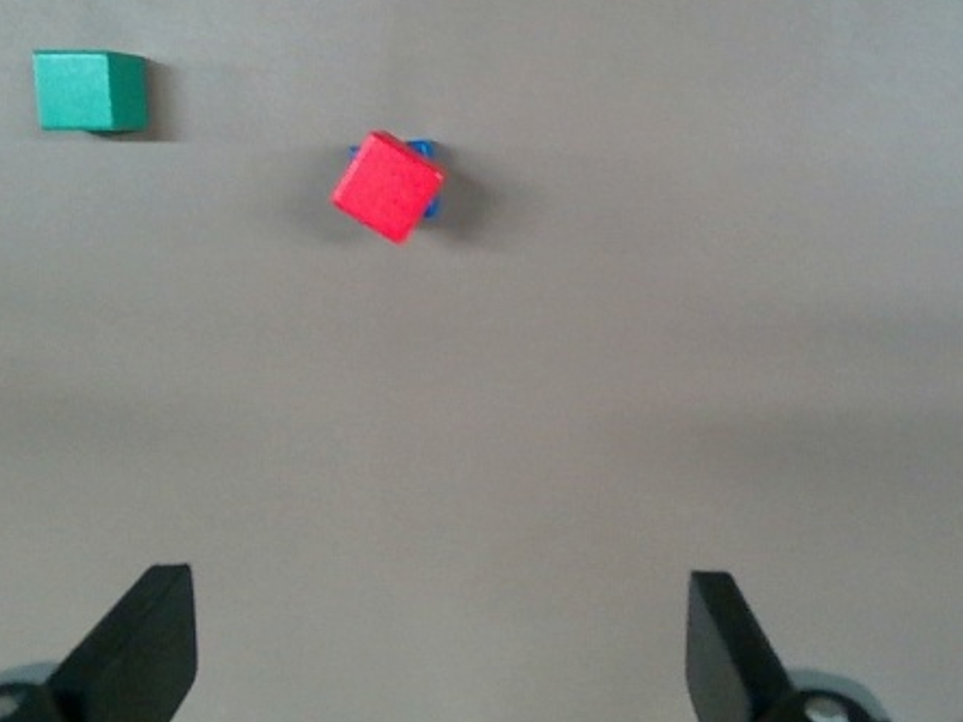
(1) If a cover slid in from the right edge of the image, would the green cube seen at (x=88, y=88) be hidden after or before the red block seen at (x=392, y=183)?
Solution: After
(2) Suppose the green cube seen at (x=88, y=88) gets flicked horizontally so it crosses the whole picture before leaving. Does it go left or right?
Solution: Right
